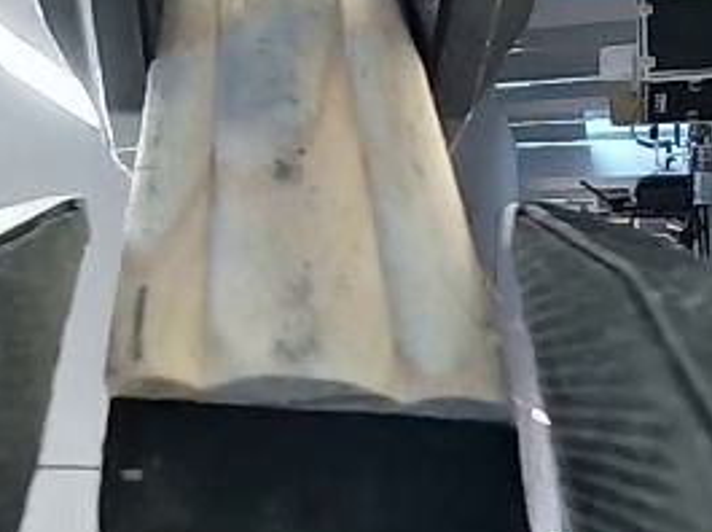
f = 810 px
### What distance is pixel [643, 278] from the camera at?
8.2 centimeters

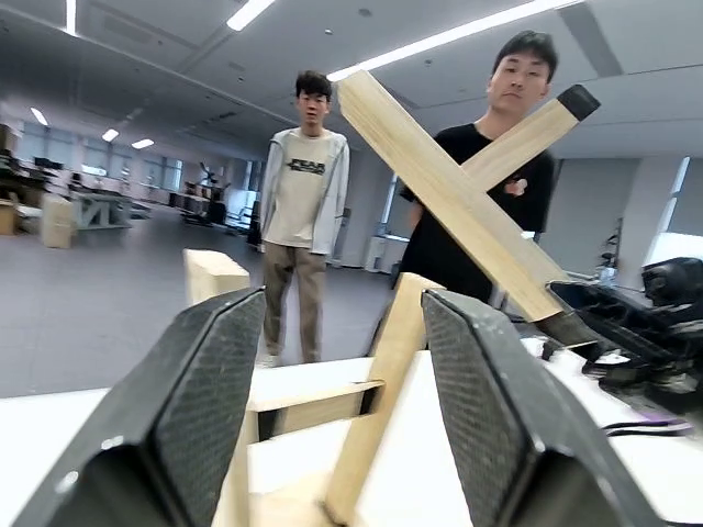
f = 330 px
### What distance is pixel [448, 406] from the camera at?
7.9 centimeters

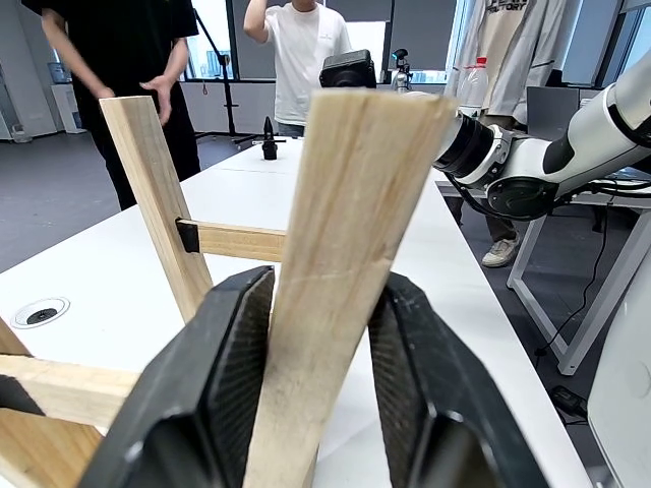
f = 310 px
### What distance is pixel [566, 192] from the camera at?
33.8 centimeters

